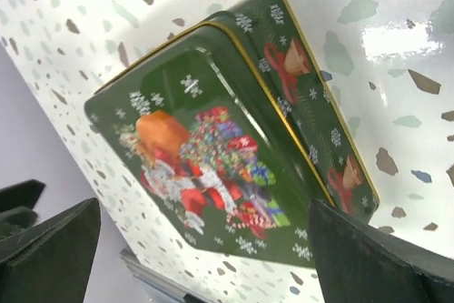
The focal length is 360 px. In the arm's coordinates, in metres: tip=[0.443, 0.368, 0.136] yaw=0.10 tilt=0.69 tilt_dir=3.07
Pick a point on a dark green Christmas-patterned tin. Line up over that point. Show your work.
Dark green Christmas-patterned tin: at (223, 120)
Where the gripper would land: (283, 131)
Offset right in the image ≈ -0.028 m
Offset up in the image ≈ 0.001 m
Image right, in the arm's axes = (cos(yaw), sin(yaw)) = (cos(0.10), sin(0.10)) = (0.995, 0.100)
Image up, in the arm's axes = (-sin(yaw), cos(yaw)) = (-0.100, 0.995)
Move = offset right × image right + offset up × image up = -0.028 × (0.995, 0.100) + 0.001 × (-0.100, 0.995) = (-0.028, -0.002) m
Goal = tip + move = (0.443, 0.368) + (-0.028, -0.002) = (0.415, 0.366) m
Distance to move = √((-0.028)² + (-0.002)²) = 0.028 m
Lined up before the move (within 0.02 m)? 0.028 ≥ 0.02, so no
